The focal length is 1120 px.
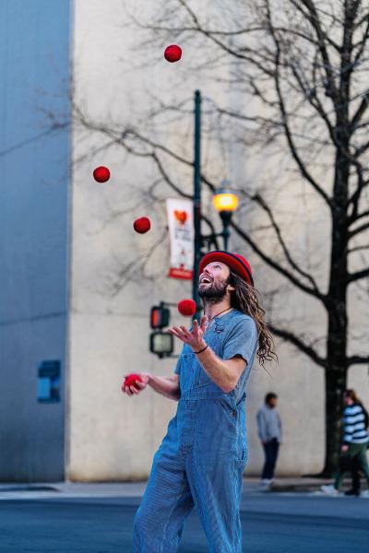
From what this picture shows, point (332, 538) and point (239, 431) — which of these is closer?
point (239, 431)

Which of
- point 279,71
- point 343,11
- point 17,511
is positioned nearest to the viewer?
point 17,511

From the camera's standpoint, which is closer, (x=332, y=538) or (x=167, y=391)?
(x=167, y=391)

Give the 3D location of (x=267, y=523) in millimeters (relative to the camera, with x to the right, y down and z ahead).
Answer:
(842, 2518, 11445)

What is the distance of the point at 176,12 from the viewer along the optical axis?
24.2 m

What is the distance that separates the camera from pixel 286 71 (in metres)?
20.3

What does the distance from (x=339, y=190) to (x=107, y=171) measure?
1463 centimetres

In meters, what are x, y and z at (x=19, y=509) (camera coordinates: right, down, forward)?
(-1.92, 2.71, 13.05)

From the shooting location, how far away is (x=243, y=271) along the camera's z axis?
5.18m

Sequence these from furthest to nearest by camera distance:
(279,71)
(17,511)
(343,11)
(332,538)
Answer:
(279,71)
(343,11)
(17,511)
(332,538)

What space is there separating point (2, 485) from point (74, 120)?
7212 millimetres

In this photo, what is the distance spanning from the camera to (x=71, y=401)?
71.8 ft

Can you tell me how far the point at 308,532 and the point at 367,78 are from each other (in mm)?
16852

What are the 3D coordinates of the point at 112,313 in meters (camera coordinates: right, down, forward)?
(-1.46, 0.76, 22.67)

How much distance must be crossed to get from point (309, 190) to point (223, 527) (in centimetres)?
2125

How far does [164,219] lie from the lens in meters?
23.5

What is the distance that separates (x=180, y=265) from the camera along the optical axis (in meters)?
20.3

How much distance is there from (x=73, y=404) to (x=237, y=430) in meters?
17.2

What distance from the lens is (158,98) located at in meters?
23.5

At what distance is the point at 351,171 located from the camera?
77.6ft

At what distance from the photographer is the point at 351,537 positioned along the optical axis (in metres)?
10.0

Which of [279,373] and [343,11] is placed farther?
[279,373]

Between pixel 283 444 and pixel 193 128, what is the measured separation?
721cm
